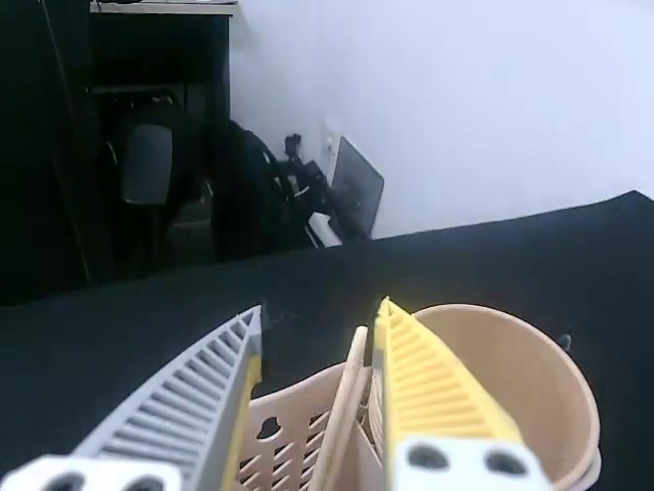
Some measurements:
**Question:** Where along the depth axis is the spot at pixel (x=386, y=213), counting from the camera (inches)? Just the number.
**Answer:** 48.9

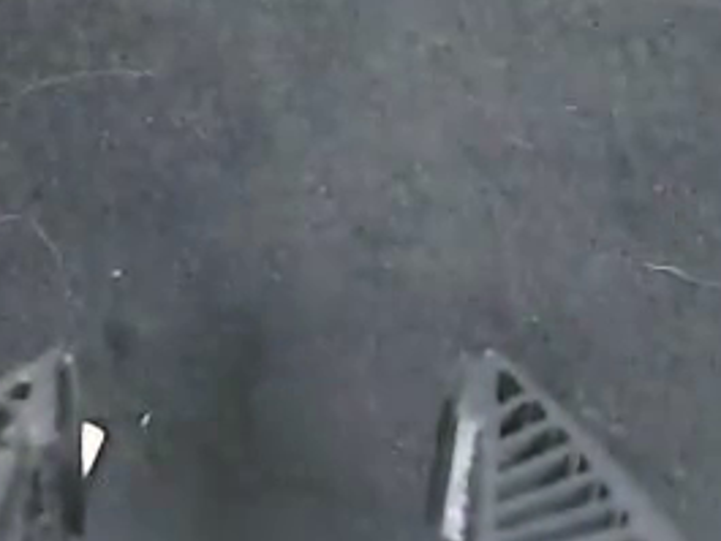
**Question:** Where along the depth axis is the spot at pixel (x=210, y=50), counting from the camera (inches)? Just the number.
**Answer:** 6.9

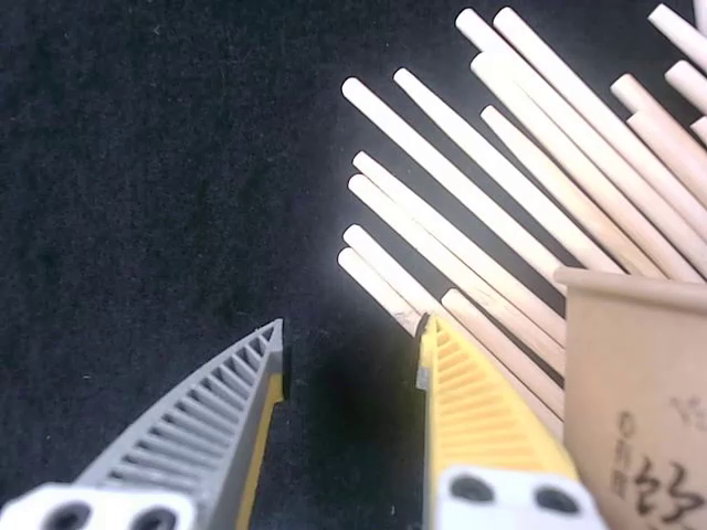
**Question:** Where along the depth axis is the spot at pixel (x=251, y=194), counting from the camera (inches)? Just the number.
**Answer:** 6.1

